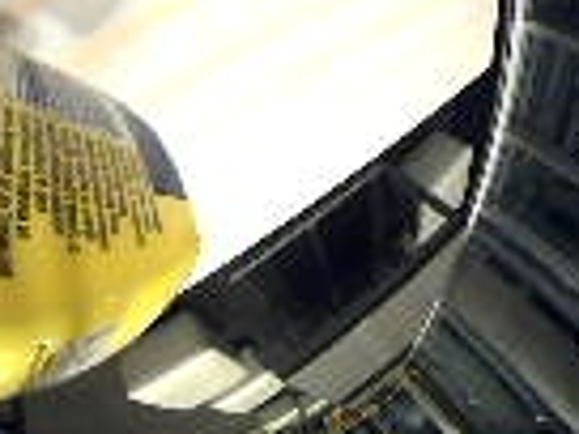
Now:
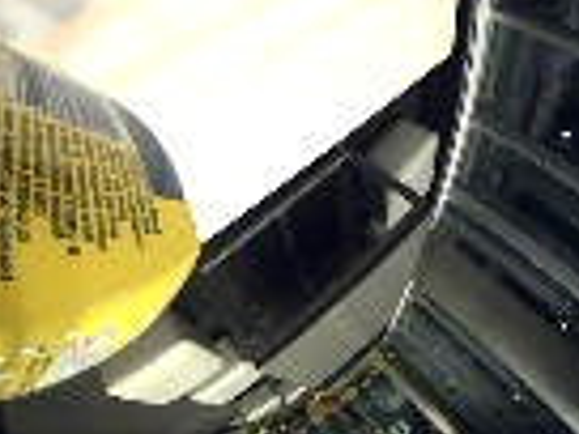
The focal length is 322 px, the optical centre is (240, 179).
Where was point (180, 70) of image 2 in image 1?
[219, 81]
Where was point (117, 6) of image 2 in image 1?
[156, 16]
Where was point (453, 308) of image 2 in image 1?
[480, 326]
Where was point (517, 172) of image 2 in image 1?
[550, 186]
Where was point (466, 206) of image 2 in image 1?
[498, 220]
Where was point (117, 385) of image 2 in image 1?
[137, 389]
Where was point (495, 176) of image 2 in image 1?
[529, 190]
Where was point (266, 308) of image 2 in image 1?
[293, 320]
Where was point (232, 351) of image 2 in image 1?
[255, 361]
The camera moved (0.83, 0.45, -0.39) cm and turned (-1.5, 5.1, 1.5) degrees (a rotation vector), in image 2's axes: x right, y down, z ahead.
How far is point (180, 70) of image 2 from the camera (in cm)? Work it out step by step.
In image 1: (219, 81)
Lens distortion: small
With the camera's turn undone = (219, 81) rotated by (1.5, -5.1, -1.5) degrees = (187, 72)
Disparity in x = 187 - 180 = 7 px, too small to triangulate
Estimated depth ≈ 30.9 cm
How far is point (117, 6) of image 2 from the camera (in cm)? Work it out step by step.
In image 1: (156, 16)
Lens distortion: too large to triangulate
Estimated depth ≈ 24.3 cm
